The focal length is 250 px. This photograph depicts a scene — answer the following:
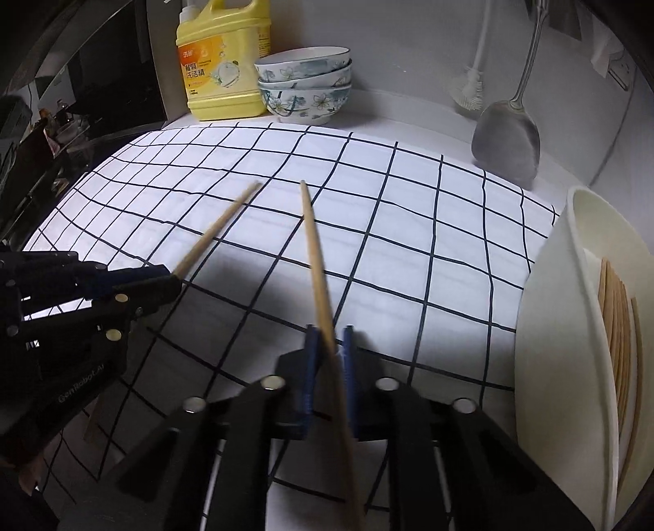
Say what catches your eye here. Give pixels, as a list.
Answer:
- cream oval tray (548, 326)

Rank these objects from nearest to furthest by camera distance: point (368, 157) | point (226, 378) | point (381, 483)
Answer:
point (381, 483), point (226, 378), point (368, 157)

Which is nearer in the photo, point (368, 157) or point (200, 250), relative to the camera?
point (200, 250)

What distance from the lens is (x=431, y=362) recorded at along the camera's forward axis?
121mm

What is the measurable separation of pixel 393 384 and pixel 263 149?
240mm

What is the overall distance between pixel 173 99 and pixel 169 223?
34.0 centimetres

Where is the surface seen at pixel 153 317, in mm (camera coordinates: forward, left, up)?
(127, 108, -24)

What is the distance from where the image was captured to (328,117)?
0.265 m

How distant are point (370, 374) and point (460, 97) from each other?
352 mm

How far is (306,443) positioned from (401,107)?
38.6 cm

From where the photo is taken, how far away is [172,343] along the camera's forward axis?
0.394ft

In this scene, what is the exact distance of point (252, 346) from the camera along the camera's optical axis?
0.124m

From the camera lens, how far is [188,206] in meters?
0.182

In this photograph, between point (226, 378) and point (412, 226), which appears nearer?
point (226, 378)

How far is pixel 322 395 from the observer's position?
0.111m

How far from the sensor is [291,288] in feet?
0.470

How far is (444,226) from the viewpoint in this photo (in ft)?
0.581

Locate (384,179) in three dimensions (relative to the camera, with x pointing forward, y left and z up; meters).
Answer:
(0.203, -0.049, 0.086)
